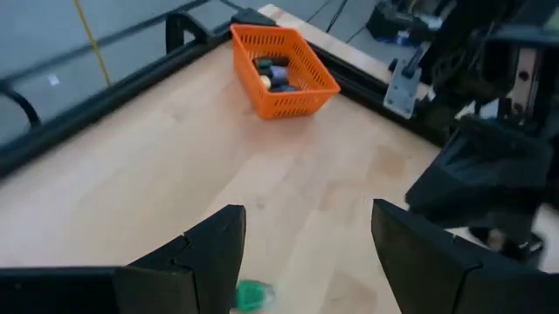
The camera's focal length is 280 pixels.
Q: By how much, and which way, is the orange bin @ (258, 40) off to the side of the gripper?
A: left 0.047 metres
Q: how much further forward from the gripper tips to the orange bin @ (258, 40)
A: 0.377 metres
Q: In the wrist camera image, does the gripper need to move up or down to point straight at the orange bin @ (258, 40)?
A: up
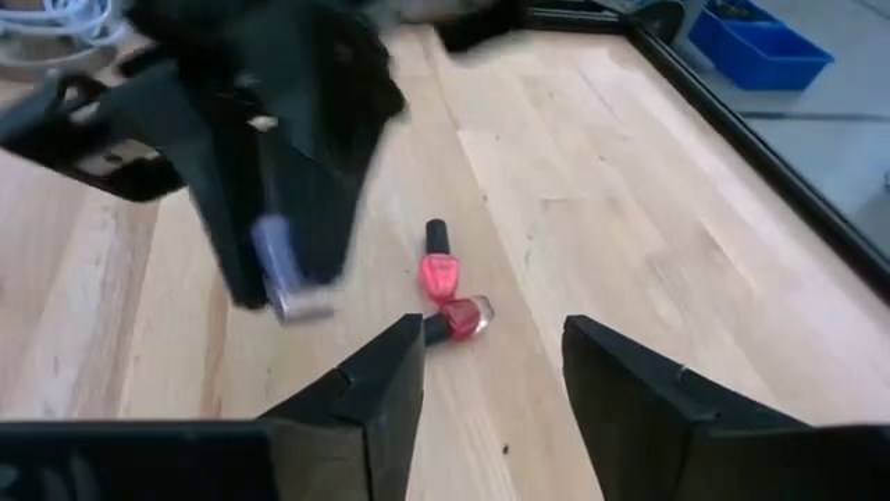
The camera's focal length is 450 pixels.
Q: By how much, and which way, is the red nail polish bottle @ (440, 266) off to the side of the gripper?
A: left 0.015 metres
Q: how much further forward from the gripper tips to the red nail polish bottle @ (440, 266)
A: 0.171 metres
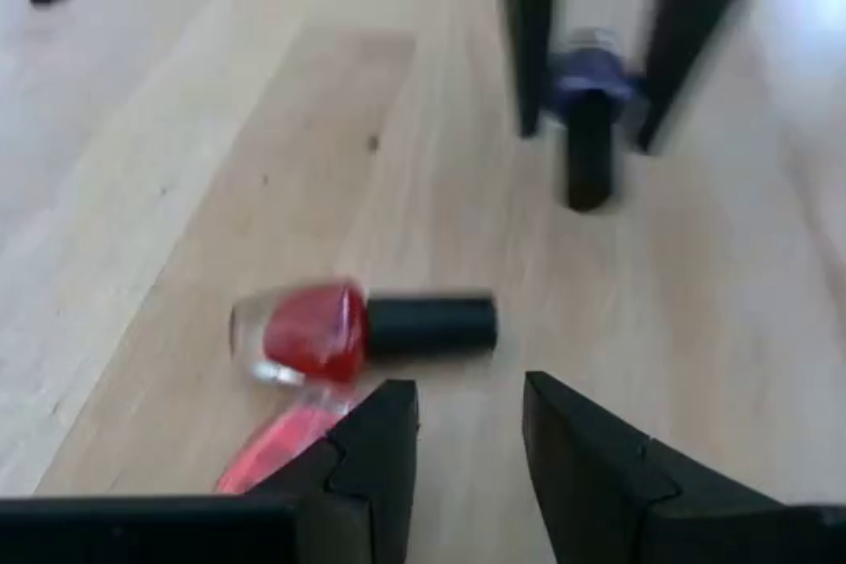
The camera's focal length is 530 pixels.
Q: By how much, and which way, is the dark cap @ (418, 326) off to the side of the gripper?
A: left 0.010 metres
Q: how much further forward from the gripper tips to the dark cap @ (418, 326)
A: 0.021 metres
